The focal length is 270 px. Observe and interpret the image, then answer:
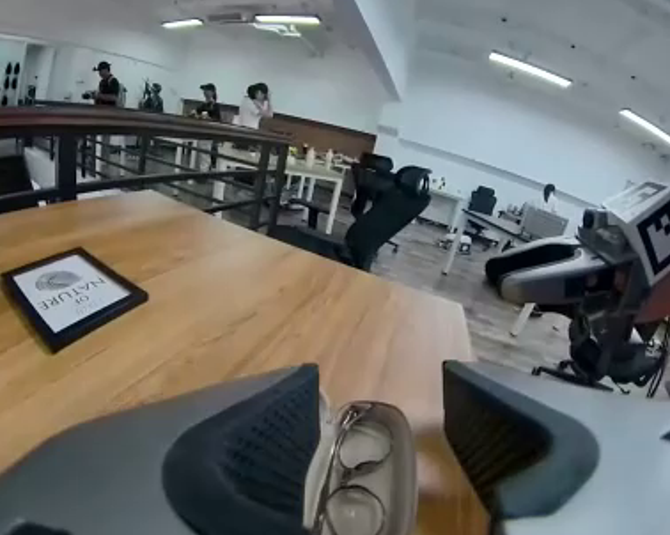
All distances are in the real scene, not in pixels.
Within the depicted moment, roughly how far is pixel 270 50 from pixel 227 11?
1120 millimetres

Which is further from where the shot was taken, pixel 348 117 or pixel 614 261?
pixel 348 117

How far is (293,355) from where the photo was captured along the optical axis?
350mm

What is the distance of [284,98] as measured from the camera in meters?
4.515

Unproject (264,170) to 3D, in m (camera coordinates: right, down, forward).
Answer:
(-0.487, -0.644, 1.734)

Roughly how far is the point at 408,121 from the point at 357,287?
4.524m

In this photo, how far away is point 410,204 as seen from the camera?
130.3cm

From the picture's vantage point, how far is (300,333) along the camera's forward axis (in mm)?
391

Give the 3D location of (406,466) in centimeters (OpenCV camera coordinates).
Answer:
(5.2, 16.4, 18.9)

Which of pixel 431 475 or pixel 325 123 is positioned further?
pixel 325 123

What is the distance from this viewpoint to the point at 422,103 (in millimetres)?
3882

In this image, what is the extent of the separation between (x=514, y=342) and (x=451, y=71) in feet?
14.246

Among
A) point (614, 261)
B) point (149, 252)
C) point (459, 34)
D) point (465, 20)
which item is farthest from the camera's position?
point (459, 34)

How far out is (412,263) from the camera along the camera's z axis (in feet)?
9.466

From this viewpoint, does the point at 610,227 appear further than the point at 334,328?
No

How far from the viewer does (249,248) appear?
604mm

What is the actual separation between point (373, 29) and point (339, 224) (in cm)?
226.5

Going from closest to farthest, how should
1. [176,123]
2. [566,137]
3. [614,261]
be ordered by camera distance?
[614,261] < [176,123] < [566,137]

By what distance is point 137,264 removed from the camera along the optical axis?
17.06 inches

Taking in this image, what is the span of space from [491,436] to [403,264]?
2.821 m

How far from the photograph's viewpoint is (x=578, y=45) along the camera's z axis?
187.1 cm

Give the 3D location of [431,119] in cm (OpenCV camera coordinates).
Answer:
(161.3, -254.4, 394.4)

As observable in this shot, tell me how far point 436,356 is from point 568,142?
17.516ft
